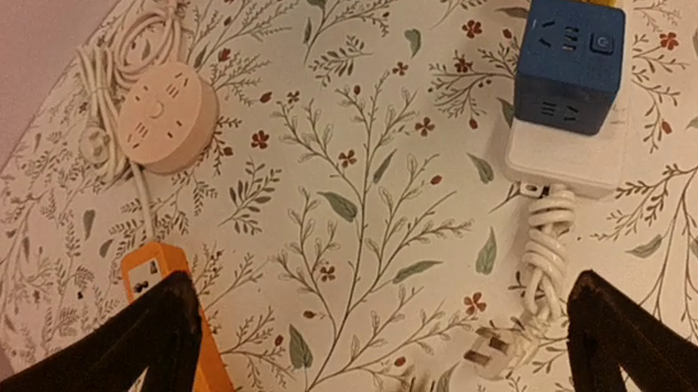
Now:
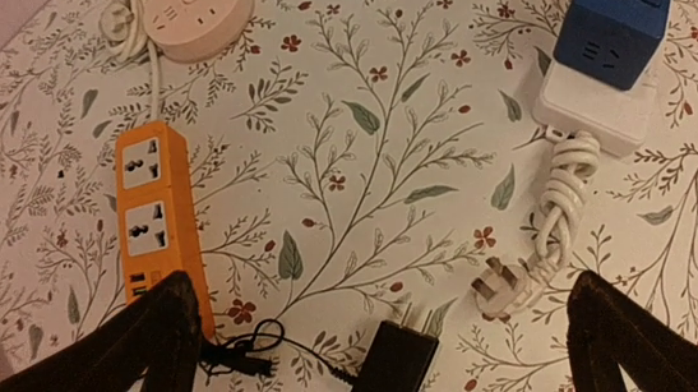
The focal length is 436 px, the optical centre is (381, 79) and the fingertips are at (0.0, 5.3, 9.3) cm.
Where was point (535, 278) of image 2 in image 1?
[527, 338]
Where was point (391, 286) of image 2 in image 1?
[394, 362]
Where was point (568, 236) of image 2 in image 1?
[553, 293]
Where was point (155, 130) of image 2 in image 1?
[152, 252]
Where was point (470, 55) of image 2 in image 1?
[433, 121]
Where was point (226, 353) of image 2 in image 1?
out of view
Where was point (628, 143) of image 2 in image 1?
[602, 189]
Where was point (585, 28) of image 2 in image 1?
[536, 93]
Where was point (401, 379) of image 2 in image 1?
out of view
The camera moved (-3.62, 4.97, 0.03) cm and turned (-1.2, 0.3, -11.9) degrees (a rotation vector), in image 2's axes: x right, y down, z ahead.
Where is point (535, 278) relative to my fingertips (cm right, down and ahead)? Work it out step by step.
Match in image 1: (527, 338)
Lens distortion: too large to triangulate
Estimated depth ~ 23.3 cm
Right of the camera ~ 9.3 cm
Down from the camera ~ 12.0 cm
From the fingertips = (right, down, depth) - fingertips = (9.3, 12.0, 23.3) - (0.0, 5.3, 9.3) = (9.3, 6.7, 14.0) cm
Would closing now pinch that exact spot? no
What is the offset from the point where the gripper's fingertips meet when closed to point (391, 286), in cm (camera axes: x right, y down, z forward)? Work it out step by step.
Match in image 1: (394, 362)
Lens distortion: too large to triangulate
Estimated depth ~ 24.8 cm
Right of the camera ~ 0.6 cm
Down from the camera ~ 12.8 cm
From the fingertips = (right, down, depth) - fingertips = (0.6, 12.8, 24.8) - (0.0, 5.3, 9.3) = (0.6, 7.5, 15.5) cm
Would closing now pinch that exact spot? no
